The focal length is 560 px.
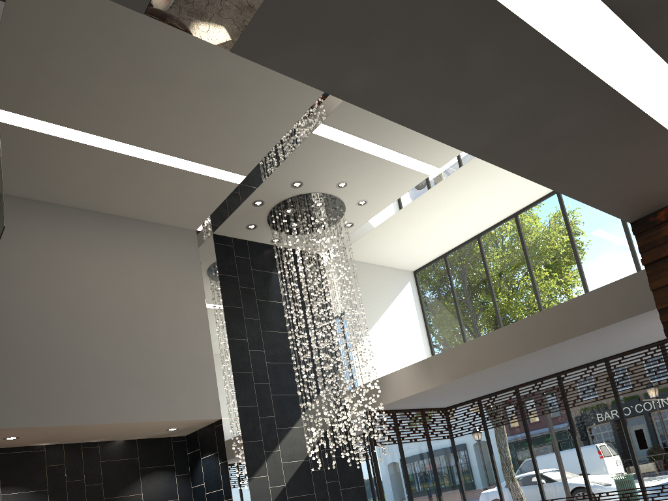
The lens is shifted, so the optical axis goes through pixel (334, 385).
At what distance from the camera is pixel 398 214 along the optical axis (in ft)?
32.2

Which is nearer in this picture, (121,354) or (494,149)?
(494,149)

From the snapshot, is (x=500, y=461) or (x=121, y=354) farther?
(x=500, y=461)

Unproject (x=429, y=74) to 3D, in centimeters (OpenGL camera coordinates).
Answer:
(37, 121, -218)

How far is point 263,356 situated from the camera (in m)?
9.31

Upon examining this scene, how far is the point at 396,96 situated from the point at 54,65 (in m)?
4.92

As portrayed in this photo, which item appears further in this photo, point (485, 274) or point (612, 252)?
point (485, 274)

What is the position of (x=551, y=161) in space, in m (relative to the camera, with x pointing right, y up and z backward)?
(1.15, 1.18, -2.97)

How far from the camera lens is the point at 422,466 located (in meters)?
11.0

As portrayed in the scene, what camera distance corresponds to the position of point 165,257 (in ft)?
28.4

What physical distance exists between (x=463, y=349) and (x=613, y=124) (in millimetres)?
6010

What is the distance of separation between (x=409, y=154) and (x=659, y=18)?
633 centimetres

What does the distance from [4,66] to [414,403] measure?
301 inches

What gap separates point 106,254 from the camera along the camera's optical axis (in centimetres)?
805

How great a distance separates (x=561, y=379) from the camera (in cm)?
989

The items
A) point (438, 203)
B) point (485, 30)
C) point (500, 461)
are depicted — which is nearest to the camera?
point (485, 30)

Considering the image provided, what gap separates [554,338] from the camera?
24.7ft

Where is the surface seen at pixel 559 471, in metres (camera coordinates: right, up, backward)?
(3.98, -1.51, -9.92)

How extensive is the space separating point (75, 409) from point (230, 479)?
93.0 inches

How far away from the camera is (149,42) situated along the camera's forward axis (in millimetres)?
5516

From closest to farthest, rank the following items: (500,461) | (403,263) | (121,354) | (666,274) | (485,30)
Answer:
1. (485,30)
2. (666,274)
3. (121,354)
4. (500,461)
5. (403,263)

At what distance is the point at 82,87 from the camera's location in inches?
233

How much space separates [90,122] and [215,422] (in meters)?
4.32
